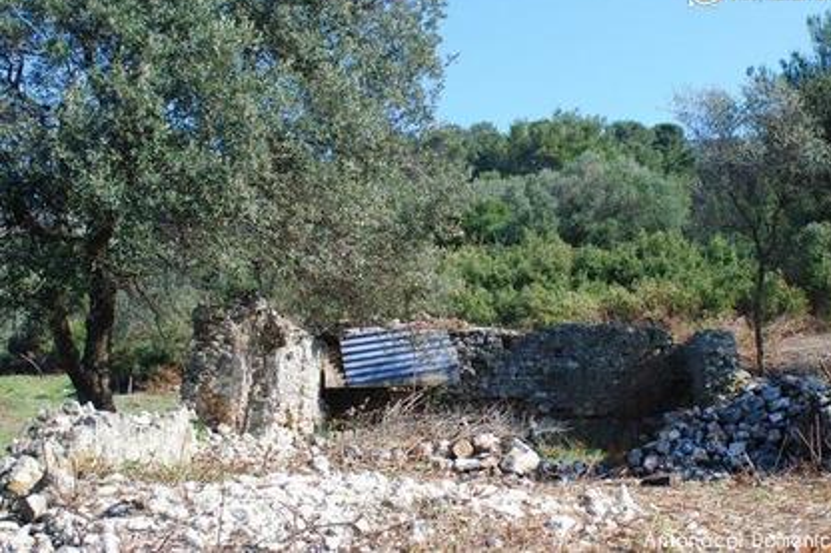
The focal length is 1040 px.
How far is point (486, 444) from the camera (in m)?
12.63
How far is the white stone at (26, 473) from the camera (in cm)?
669.1
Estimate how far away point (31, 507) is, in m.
6.33
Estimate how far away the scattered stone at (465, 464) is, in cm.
1175.8
